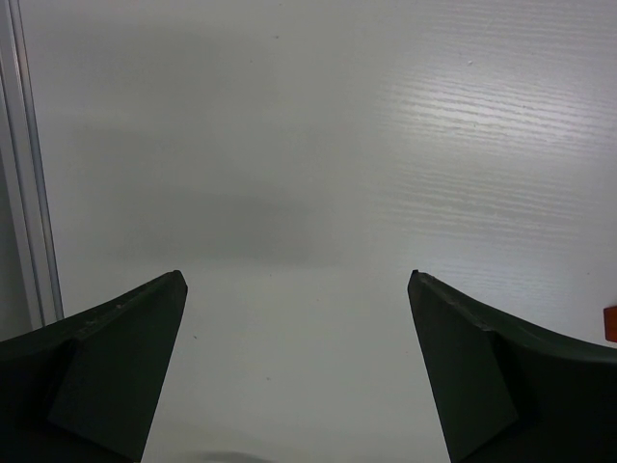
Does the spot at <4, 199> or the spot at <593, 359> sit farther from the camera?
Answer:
The spot at <4, 199>.
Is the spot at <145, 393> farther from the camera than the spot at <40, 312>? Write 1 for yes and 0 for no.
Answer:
0
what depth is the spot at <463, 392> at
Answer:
96 millimeters.
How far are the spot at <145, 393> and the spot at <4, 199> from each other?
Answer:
254 millimeters.
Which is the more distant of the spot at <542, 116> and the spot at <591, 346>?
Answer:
The spot at <542, 116>.
